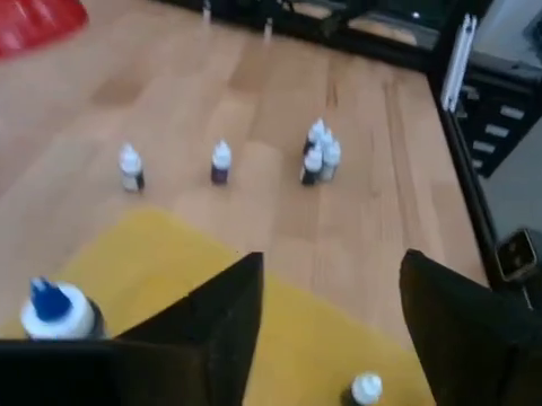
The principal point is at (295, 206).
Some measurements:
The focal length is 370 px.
Input: Give the bottle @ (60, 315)'s coordinates in the camera frame, in mm, with axes x right, y down, z forward.
Output: (-110, 51, 169)
